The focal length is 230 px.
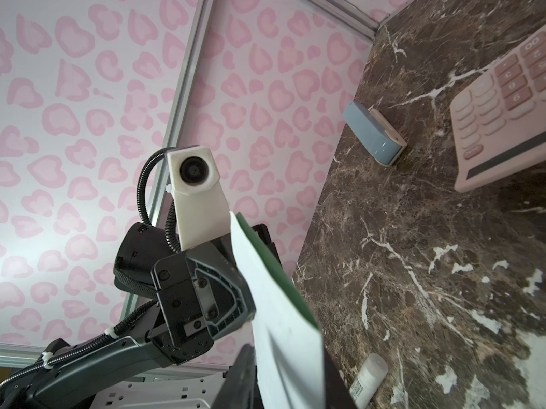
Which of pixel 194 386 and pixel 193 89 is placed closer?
pixel 194 386

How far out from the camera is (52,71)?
20.53 inches

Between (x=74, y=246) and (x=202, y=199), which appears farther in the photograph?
(x=74, y=246)

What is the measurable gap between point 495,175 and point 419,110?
0.200 m

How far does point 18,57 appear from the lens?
1.664 ft

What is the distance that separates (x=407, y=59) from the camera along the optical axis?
40.6cm

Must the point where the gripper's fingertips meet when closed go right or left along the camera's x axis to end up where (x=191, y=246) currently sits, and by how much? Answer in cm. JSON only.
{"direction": "left", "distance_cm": 6.6}

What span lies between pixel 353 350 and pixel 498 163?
296 mm

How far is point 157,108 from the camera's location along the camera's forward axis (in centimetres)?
57.0

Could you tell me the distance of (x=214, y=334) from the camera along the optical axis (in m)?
0.163

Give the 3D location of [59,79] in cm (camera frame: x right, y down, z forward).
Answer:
(-47.1, -25.9, 52.7)

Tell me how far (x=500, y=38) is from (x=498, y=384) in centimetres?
33.9

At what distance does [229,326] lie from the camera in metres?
0.145

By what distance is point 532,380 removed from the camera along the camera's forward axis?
16.4 cm

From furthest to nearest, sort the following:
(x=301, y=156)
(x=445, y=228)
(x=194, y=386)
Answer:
(x=301, y=156) > (x=194, y=386) > (x=445, y=228)

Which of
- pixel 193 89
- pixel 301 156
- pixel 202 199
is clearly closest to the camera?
pixel 202 199

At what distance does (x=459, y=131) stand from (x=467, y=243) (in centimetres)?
11.8

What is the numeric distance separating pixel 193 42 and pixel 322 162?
421mm

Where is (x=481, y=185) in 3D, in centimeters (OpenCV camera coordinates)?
(18.6, -1.6, 19.7)

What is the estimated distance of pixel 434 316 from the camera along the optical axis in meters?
0.243

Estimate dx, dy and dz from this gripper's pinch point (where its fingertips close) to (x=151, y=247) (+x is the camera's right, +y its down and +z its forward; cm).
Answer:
(-12.8, -0.9, 15.0)

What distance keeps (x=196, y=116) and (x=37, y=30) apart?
343 mm

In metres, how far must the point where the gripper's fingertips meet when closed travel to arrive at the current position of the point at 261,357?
0.022

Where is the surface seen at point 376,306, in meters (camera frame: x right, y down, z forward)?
(0.150, 0.138, 0.326)

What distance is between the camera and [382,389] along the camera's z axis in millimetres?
280

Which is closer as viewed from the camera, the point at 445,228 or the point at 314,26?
the point at 445,228

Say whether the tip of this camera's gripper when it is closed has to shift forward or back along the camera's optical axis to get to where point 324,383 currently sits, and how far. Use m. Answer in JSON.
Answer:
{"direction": "back", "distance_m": 0.029}
